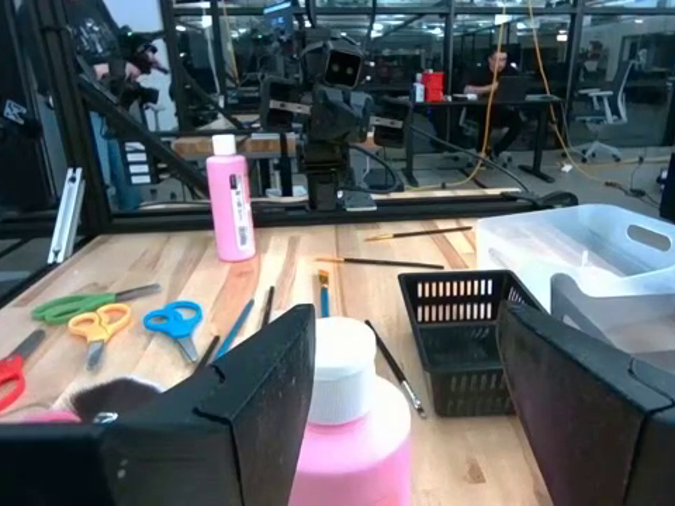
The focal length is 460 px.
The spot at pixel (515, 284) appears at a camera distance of 42cm.
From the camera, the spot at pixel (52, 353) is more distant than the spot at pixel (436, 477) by 16cm.
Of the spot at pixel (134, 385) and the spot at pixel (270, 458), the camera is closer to the spot at pixel (270, 458).
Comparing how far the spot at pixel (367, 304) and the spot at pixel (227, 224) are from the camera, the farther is the spot at pixel (227, 224).
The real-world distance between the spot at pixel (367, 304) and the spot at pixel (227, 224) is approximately 23cm.
